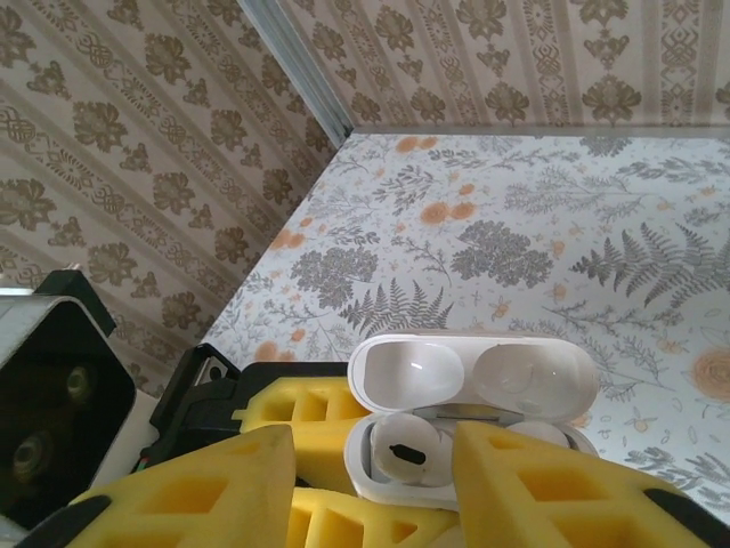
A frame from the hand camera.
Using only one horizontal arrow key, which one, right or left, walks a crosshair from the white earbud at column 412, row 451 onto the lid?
Right
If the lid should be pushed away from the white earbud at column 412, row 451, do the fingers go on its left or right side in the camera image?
Left
